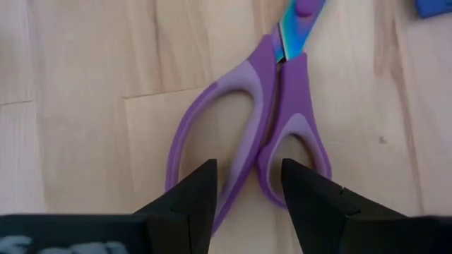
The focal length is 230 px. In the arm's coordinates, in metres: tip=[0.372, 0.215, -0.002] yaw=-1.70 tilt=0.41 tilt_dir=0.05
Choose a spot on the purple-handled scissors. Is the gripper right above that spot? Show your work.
Purple-handled scissors: at (246, 147)
Where the gripper would land: (249, 167)
Offset right in the picture ≈ -0.001 m
Offset up in the picture ≈ 0.010 m
Picture right, in the arm's axes = (cos(yaw), sin(yaw)) = (cos(-1.70), sin(-1.70)) = (-0.129, -0.992)
Picture up, in the arm's axes = (-sin(yaw), cos(yaw)) = (0.992, -0.129)
Move = offset right · picture right + offset up · picture up = -0.001 · (-0.129, -0.992) + 0.010 · (0.992, -0.129) = (0.010, 0.000) m
Target = tip + move = (0.372, 0.215) + (0.010, 0.000) = (0.382, 0.215) m
Length of the move = √(0.010² + 0.000²) = 0.010 m
Lined up (within 0.02 m)? 0.010 < 0.02, so yes
